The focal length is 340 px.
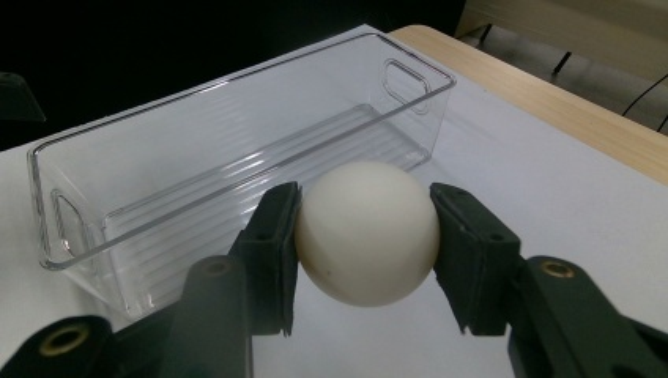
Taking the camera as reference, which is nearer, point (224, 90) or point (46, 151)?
point (46, 151)

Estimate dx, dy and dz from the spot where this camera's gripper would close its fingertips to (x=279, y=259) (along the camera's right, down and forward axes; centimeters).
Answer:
(-2.0, 0.9, -3.9)

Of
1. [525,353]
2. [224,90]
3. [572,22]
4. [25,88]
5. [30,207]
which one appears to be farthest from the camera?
[572,22]

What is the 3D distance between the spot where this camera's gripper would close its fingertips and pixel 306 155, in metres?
0.084

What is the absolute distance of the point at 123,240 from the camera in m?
0.154

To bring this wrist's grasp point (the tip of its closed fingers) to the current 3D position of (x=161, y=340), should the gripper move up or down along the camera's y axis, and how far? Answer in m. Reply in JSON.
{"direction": "down", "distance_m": 0.022}

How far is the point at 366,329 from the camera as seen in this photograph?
0.650ft

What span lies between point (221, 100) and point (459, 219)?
0.213 metres

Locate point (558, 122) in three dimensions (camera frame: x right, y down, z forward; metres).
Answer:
(0.232, -0.068, 0.350)

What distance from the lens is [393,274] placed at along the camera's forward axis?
0.080m

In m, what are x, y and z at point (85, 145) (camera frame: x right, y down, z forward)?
(-0.155, -0.027, 0.212)

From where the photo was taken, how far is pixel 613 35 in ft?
3.699

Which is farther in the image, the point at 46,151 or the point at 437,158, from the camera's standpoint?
the point at 437,158

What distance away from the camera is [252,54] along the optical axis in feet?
2.971

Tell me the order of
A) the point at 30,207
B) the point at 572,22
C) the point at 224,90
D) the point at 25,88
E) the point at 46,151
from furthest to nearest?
1. the point at 572,22
2. the point at 30,207
3. the point at 224,90
4. the point at 46,151
5. the point at 25,88

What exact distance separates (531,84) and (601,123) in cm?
8.6

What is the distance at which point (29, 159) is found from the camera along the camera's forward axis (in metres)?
0.190

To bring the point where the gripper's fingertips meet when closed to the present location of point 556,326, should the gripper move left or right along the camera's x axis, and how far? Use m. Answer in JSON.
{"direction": "right", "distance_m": 0.026}

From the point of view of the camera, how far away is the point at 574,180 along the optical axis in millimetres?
268

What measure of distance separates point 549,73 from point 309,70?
5.783 ft

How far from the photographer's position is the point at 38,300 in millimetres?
214

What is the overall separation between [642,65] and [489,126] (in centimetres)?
121.3

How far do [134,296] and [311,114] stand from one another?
197 mm

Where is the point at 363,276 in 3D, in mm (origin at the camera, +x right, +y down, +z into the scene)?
(7, 21, 80)

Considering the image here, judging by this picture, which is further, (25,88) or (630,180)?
(630,180)

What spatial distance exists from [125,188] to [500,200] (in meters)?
0.279

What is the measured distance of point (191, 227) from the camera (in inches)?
6.95
